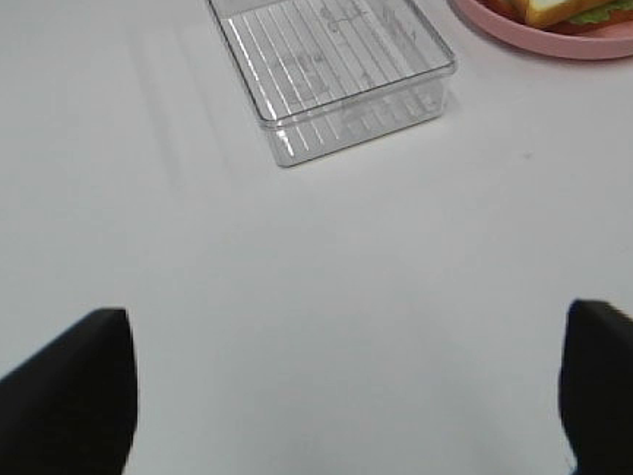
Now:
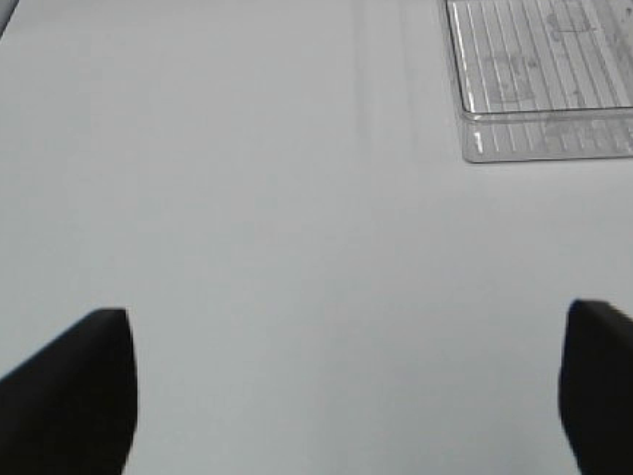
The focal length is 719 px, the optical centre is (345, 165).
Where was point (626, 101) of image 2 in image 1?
[409, 71]
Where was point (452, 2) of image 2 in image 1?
[227, 18]
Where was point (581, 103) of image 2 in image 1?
[370, 83]
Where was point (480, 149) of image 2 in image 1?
[291, 153]
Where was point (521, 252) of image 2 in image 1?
[354, 237]
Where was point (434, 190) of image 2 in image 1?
[259, 204]
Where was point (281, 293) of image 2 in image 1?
hidden
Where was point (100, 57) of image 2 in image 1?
out of view
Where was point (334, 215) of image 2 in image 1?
[165, 259]
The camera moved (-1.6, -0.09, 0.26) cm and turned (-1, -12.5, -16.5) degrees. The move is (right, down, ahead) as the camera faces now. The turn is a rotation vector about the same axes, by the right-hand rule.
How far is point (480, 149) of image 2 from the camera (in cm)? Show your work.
In image 1: (291, 153)
Lens distortion: small
With the camera's turn undone = (291, 153) rotated by (1, 12.5, 16.5) degrees = (454, 148)
Parallax in x = 454 - 480 = -26 px
Pixels from centre = 454 - 345 = 109 px
Depth = (focal length × move right - pixels from centre × move ahead) / parallax = (719 × (-1.6) - 109 × 0.26) / (-26) = (-1150.4 - 28.34) / (-26) = -1178.74 / (-26) = 45.3 cm
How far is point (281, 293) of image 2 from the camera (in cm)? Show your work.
In image 1: hidden, so can't triangulate
Estimated depth ≈ 41.1 cm
